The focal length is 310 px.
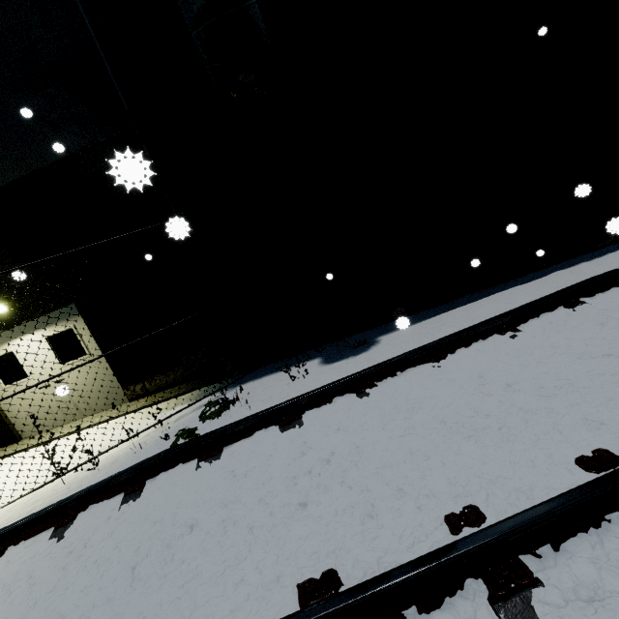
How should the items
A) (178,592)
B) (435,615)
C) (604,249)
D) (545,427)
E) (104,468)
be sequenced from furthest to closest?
(604,249) → (104,468) → (545,427) → (178,592) → (435,615)

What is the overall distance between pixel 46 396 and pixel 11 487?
2.41 meters

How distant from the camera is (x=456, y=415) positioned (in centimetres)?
258

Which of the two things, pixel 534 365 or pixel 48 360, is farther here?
pixel 48 360

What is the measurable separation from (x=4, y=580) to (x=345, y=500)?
10.3ft

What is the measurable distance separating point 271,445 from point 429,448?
5.03 feet

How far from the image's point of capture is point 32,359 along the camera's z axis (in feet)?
22.8

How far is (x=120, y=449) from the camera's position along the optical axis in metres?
5.03

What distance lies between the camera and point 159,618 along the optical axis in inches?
72.9

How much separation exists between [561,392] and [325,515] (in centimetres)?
203

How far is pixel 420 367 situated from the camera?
3.48m

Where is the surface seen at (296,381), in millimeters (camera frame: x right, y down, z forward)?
(-183, 1009, 4336)

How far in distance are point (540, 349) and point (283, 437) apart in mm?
2675

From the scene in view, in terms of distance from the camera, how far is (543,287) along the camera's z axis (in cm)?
442

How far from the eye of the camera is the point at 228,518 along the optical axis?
241 centimetres

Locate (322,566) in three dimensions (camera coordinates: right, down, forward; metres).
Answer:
(0.08, 1.48, 1.78)

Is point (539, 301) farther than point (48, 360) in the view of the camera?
No

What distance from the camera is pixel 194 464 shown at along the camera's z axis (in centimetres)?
324

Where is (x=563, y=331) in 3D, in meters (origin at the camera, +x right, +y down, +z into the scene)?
(2.62, 0.22, 3.19)

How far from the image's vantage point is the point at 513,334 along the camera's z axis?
3455 millimetres

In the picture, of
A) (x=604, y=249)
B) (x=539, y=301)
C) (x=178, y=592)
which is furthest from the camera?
(x=604, y=249)

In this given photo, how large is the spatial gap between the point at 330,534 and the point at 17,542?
134 inches

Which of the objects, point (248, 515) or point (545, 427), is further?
point (248, 515)
